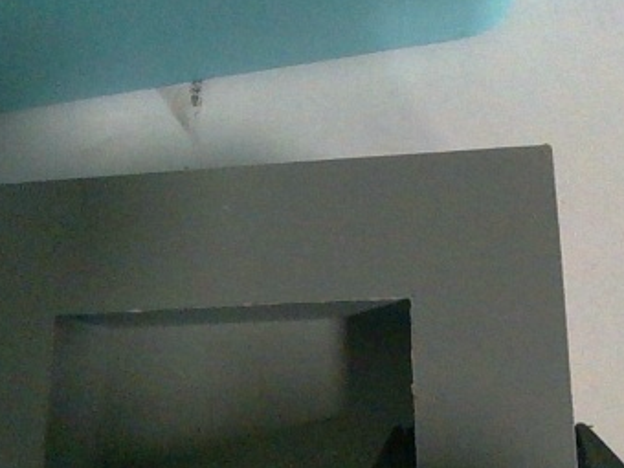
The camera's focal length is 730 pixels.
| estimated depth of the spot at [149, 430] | 11.0 centimeters |
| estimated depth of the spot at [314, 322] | 10.8 centimeters |
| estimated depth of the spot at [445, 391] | 8.8 centimeters |
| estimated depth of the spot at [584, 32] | 18.5 centimeters |
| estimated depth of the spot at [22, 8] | 17.0 centimeters |
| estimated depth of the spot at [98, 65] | 19.9 centimeters |
